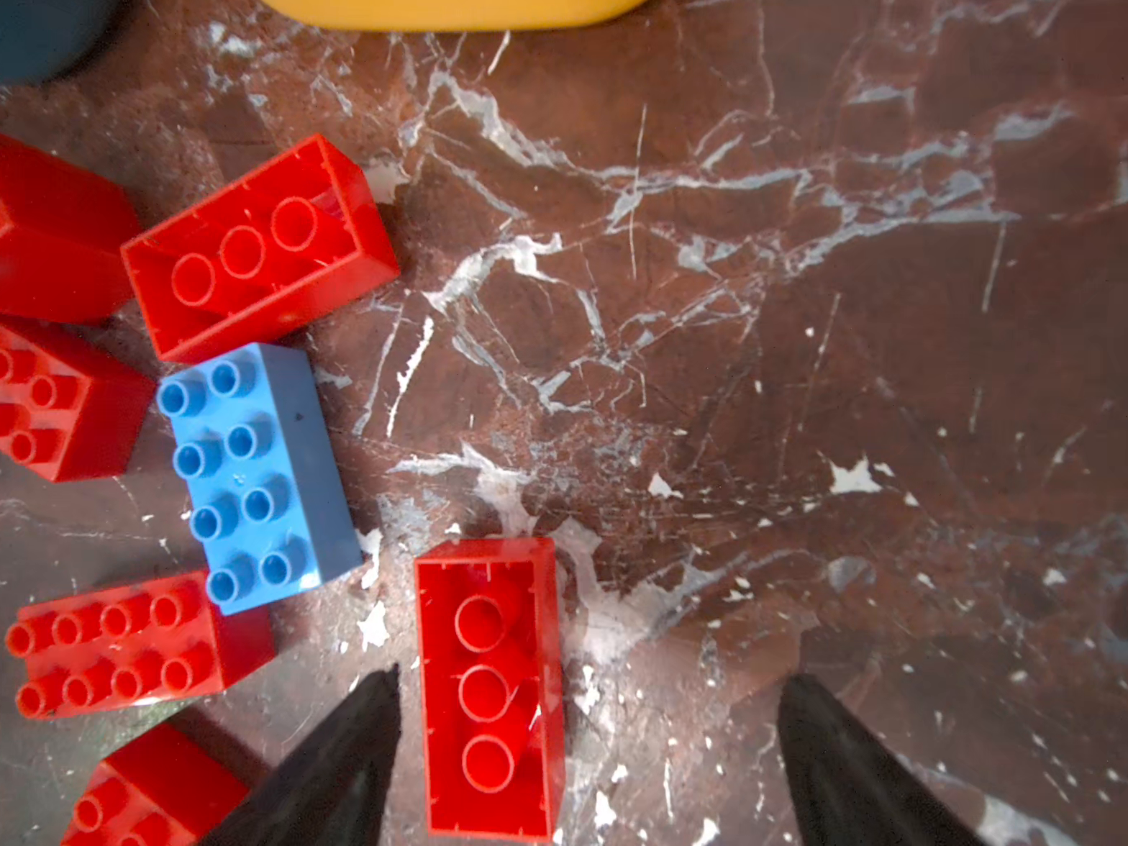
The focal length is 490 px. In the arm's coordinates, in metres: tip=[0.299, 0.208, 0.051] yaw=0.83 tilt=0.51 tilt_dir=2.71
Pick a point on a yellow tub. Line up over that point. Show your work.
Yellow tub: at (435, 11)
Where the gripper would land: (602, 612)
Error right in the picture ≈ -0.040 m
Error up in the picture ≈ 0.148 m
Picture right, in the arm's axes = (cos(yaw), sin(yaw)) = (cos(0.83), sin(0.83)) = (0.675, 0.738)
Picture up, in the arm's axes = (-sin(yaw), cos(yaw)) = (-0.738, 0.675)
Move = error right · picture right + error up · picture up = -0.040 · (0.675, 0.738) + 0.148 · (-0.738, 0.675) = (-0.136, 0.070) m
New position = tip + move = (0.299, 0.208) + (-0.136, 0.070) = (0.163, 0.278) m
Length of the move = √((-0.136)² + 0.070²) = 0.153 m
Lined up before the move (within 0.02 m)? 0.153 ≥ 0.02, so no
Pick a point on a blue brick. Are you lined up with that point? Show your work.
Blue brick: at (252, 457)
Where the gripper would land: (602, 612)
Error right in the picture ≈ -0.088 m
Error up in the picture ≈ 0.041 m
Picture right, in the arm's axes = (cos(yaw), sin(yaw)) = (cos(0.83), sin(0.83)) = (0.675, 0.738)
Picture up, in the arm's axes = (-sin(yaw), cos(yaw)) = (-0.738, 0.675)
Move = error right · picture right + error up · picture up = -0.088 · (0.675, 0.738) + 0.041 · (-0.738, 0.675) = (-0.090, -0.037) m
New position = tip + move = (0.299, 0.208) + (-0.090, -0.037) = (0.209, 0.171) m
Length of the move = √((-0.090)² + (-0.037)²) = 0.097 m
Lined up (within 0.02 m)? 0.097 ≥ 0.02, so no
